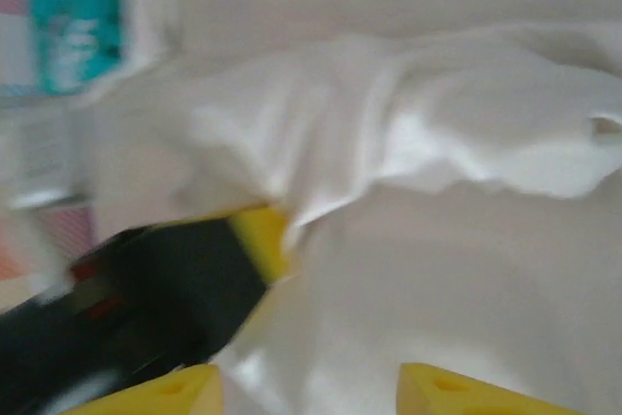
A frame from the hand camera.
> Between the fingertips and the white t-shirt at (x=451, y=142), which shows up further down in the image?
the fingertips
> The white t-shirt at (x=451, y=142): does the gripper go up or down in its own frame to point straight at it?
up
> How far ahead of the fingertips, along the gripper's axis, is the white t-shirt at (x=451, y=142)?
3.3 inches
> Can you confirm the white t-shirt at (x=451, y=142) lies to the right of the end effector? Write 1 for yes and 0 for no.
1
